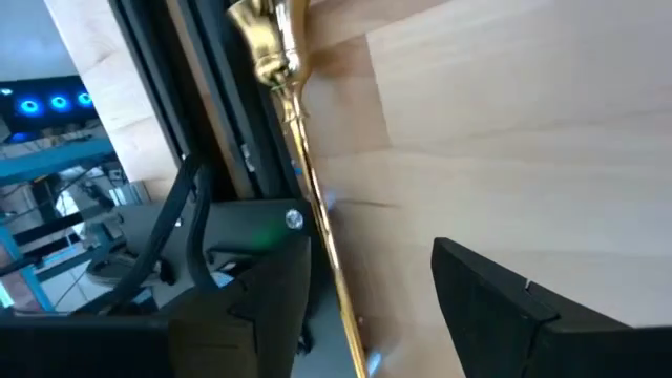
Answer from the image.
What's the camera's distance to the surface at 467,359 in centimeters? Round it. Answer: 8 cm
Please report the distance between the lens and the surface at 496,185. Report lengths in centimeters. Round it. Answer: 13 cm
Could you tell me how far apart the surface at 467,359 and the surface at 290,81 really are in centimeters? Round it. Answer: 11 cm
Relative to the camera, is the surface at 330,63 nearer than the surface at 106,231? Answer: yep
